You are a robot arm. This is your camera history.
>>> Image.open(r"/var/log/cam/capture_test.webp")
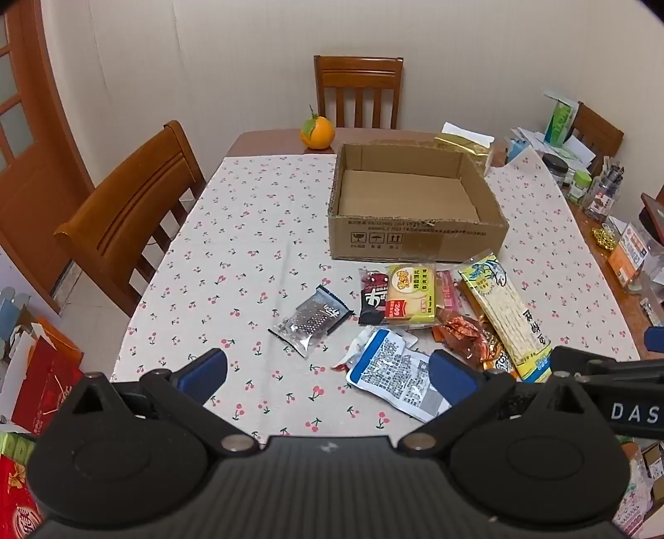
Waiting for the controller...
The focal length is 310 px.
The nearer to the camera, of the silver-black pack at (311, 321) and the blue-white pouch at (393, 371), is the blue-white pouch.
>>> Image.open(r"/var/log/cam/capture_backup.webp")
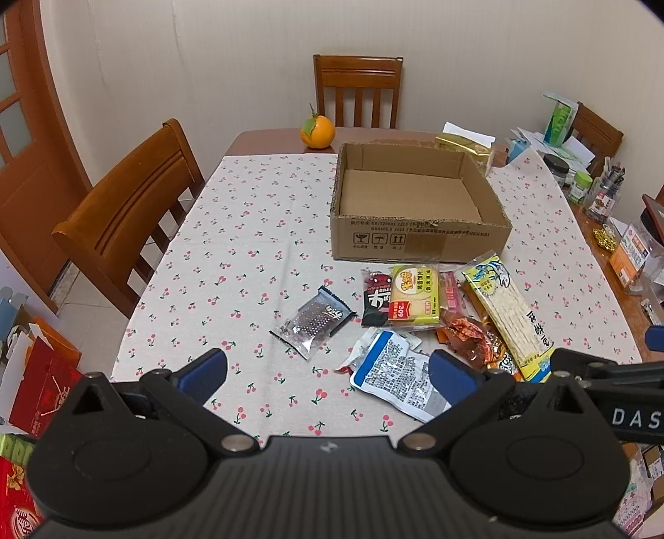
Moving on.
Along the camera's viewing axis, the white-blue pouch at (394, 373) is 29.7 centimeters out.
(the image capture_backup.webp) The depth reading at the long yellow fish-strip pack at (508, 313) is 32.7 centimeters.
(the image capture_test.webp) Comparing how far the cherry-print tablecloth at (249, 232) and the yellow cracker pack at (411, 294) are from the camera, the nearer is the yellow cracker pack.
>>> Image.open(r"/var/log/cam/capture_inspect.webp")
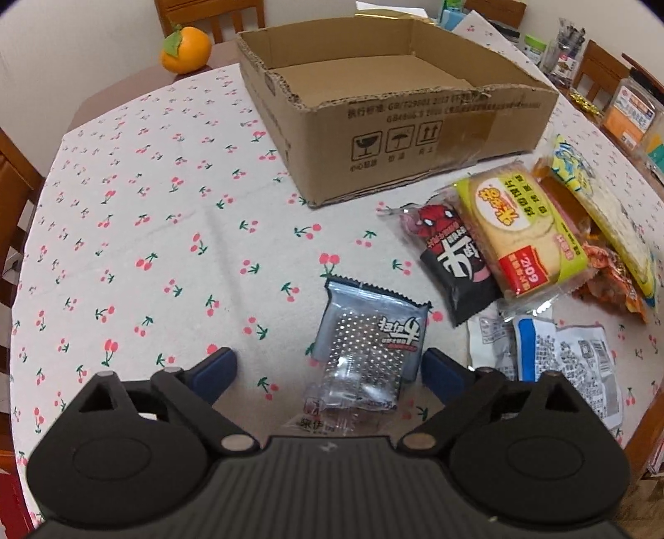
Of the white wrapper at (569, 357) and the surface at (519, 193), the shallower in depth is the white wrapper at (569, 357).
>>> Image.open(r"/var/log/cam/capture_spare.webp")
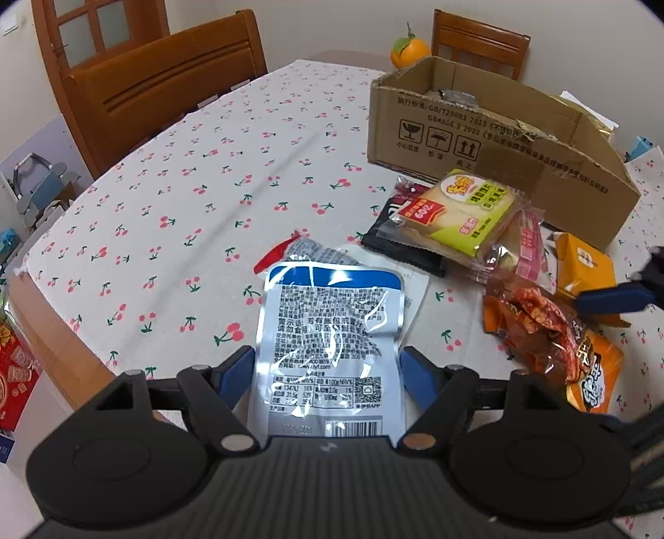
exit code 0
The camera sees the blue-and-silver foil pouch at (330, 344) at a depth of 14.3 centimeters.
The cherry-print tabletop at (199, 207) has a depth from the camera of 23.4 centimeters.
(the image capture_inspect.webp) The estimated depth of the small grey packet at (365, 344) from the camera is 14.5 centimeters.
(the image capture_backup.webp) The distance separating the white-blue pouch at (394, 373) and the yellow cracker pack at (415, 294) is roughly 9.4 centimeters.
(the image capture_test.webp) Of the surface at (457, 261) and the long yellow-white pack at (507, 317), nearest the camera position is the long yellow-white pack at (507, 317).
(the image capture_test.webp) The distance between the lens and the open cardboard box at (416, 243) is 40.3 centimeters.
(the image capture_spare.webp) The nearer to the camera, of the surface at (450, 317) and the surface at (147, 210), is the surface at (450, 317).
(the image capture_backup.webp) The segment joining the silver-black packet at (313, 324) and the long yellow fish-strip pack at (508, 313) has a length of 23.6 centimeters.
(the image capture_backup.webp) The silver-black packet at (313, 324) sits 34.6 centimeters from the camera.
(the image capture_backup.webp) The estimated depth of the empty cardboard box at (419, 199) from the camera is 51.4 centimeters.
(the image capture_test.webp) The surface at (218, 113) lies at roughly 132.6 centimeters from the camera.
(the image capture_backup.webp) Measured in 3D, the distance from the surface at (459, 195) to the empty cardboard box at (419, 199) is 8.6 centimeters.
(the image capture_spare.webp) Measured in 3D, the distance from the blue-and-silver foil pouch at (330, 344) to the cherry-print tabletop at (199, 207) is 16.6 centimeters.
